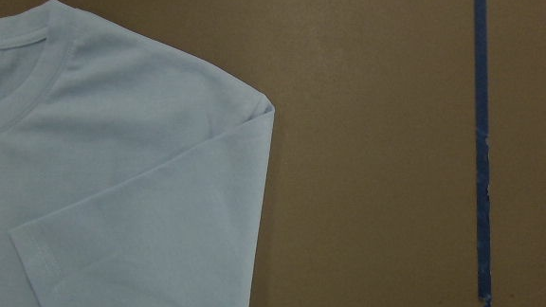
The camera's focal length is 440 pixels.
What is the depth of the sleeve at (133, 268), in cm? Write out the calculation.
Actual span: about 15.6 cm
Endpoints: (25, 269), (252, 267)
Span in the image = sqrt((252 - 25)^2 + (269 - 267)^2) = 227 px
Distance from the camera = focal length * actual span / span in the image = 440 * 15.6 / 227 = 30.2 cm
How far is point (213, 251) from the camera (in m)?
0.31
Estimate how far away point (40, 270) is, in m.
0.30
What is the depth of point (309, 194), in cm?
32.0
